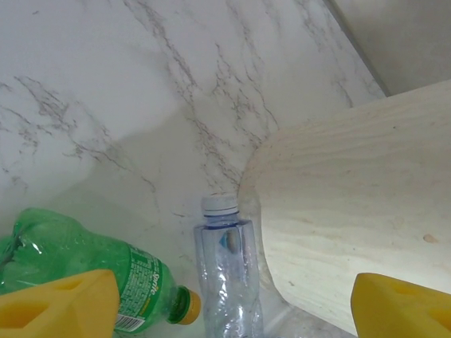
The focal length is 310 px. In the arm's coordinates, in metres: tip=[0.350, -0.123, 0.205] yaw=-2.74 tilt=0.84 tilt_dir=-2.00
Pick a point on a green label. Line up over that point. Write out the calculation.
Green label: pixel (139, 294)
Spot straight below the gripper: (95, 233)
Offset right in the picture ≈ 0.025 m
Offset up in the picture ≈ -0.042 m
Picture right, in the arm's axes = (cos(yaw), sin(yaw)) = (cos(-2.74), sin(-2.74)) = (-0.920, -0.391)
Picture up, in the arm's axes = (-sin(yaw), cos(yaw)) = (0.391, -0.920)
Move = offset right × picture right + offset up × picture up = 0.025 × (-0.920, -0.391) + (-0.042) × (0.391, -0.920) = (-0.039, 0.029) m
New position = tip + move = (0.350, -0.123) + (-0.039, 0.029) = (0.311, -0.094) m
Length of the move = √((-0.039)² + 0.029²) = 0.049 m
Lined up to begin with (within 0.02 m)? 0.049 ≥ 0.02, so no
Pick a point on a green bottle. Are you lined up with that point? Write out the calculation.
Green bottle: pixel (49, 247)
Spot straight below the gripper: (95, 233)
Offset right in the picture ≈ -0.029 m
Offset up in the picture ≈ -0.005 m
Picture right, in the arm's axes = (cos(yaw), sin(yaw)) = (cos(-2.74), sin(-2.74)) = (-0.920, -0.391)
Picture up, in the arm's axes = (-sin(yaw), cos(yaw)) = (0.391, -0.920)
Move = offset right × picture right + offset up × picture up = -0.029 × (-0.920, -0.391) + (-0.005) × (0.391, -0.920) = (0.025, 0.016) m
New position = tip + move = (0.350, -0.123) + (0.025, 0.016) = (0.375, -0.107) m
Length of the move = √(0.025² + 0.016²) = 0.030 m
Lined up (within 0.02 m)? 0.030 ≥ 0.02, so no
